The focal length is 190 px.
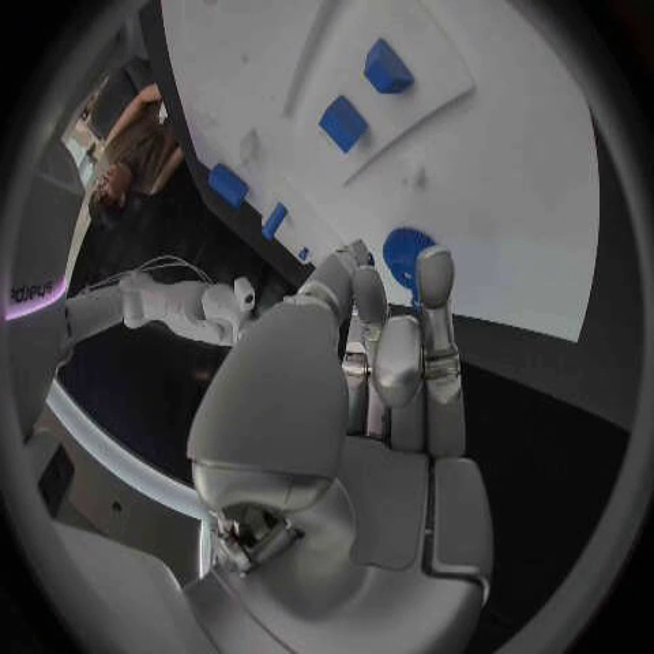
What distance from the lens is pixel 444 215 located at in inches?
4.05

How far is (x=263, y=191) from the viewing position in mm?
232

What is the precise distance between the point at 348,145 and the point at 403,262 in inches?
3.55

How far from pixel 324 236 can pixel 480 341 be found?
0.756 feet

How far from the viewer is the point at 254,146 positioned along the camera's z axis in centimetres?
15.5

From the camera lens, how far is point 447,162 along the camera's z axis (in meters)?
0.074

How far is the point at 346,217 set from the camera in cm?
17.7

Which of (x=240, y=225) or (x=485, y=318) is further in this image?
(x=240, y=225)

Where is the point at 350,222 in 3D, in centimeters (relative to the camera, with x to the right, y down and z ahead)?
(2.4, -8.8, 18.0)

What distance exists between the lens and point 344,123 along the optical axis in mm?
73

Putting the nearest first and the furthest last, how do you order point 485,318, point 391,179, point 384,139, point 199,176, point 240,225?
point 384,139, point 391,179, point 485,318, point 199,176, point 240,225

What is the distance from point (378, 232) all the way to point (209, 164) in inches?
12.25

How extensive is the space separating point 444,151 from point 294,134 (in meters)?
0.114

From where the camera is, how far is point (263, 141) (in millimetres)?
142

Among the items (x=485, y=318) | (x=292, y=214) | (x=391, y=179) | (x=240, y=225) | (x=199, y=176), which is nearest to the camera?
(x=391, y=179)

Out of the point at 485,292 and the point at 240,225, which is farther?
the point at 240,225

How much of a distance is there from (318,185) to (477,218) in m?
0.139

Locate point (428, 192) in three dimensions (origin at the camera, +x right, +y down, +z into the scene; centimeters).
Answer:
(6.6, -7.1, 9.8)

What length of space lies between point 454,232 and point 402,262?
0.158 ft

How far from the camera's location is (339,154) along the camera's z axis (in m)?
0.110

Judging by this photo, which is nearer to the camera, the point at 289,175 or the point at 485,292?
the point at 485,292

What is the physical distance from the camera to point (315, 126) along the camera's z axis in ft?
0.324

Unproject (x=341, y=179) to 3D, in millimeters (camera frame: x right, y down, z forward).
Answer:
(11, -97, 132)
